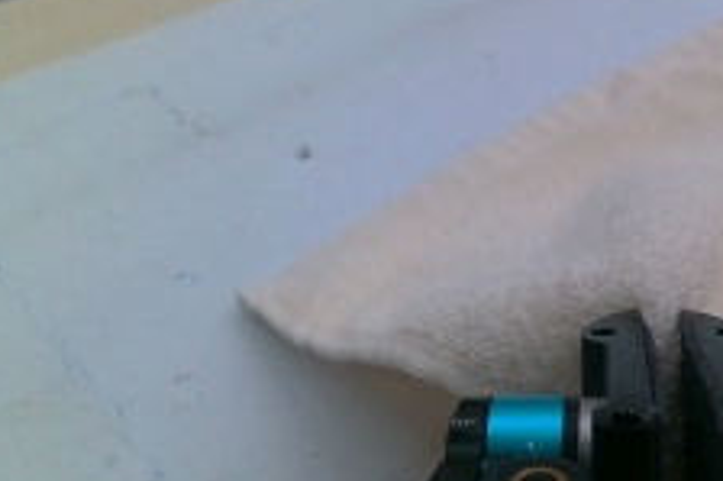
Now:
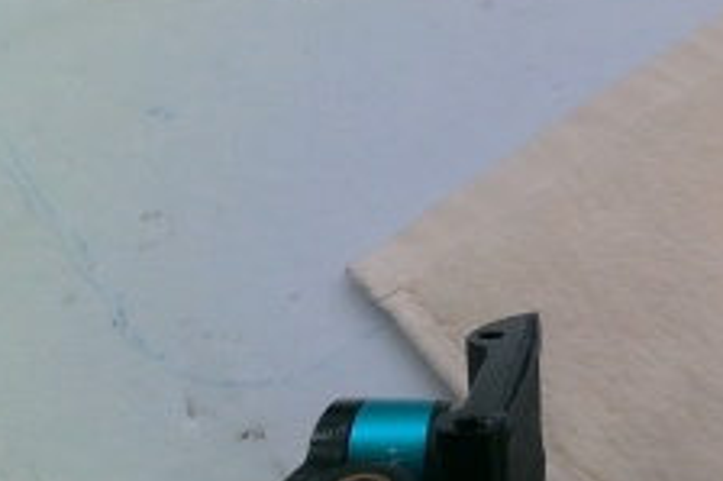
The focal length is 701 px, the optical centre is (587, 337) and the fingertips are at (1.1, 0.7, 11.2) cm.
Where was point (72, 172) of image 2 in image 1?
[107, 336]
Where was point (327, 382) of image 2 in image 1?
out of view
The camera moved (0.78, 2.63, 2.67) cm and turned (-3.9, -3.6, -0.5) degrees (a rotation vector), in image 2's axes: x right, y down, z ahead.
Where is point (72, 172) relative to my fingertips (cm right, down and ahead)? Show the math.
Same point in image 1: (107, 336)
Lens distortion: small
Without the rotation = (107, 336) rotated by (3.9, 3.6, 0.5) degrees = (168, 285)
Shift in y = 285 − 172 = 113 px
Pixels from centre = 285 − 337 = -52 px
Depth = (focal length × move down − pixels from centre × move ahead) ÷ shift = (701 × 2.63 − (-52) × 2.67) ÷ 113 = (1843.63 − (-138.84)) ÷ 113 = 1982.47 ÷ 113 = 17.5 cm
Right of the camera ≈ -13.0 cm
Down from the camera ≈ -4.2 cm
From the fingertips = (right, down, depth) − fingertips = (-13.0, -4.2, 17.5) − (1.1, 0.7, 11.2) = (-14.1, -4.9, 6.3) cm
Between the fingers? no
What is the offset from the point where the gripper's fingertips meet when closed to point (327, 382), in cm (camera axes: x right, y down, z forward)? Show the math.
Same point in image 1: out of view, so can't triangulate
Depth ≈ 14.8 cm
Right of the camera = (x − centre x) × depth ÷ focal length = (327 − 587) × 14.8 ÷ 701 = -5.5 cm
Down from the camera = (y − centre y) × depth ÷ focal length = (382 − 337) × 14.8 ÷ 701 = 1.0 cm
From the fingertips = (right, down, depth) − fingertips = (-5.5, 1.0, 14.8) − (1.1, 0.7, 11.2) = (-6.6, 0.3, 3.6) cm
Between the fingers? no
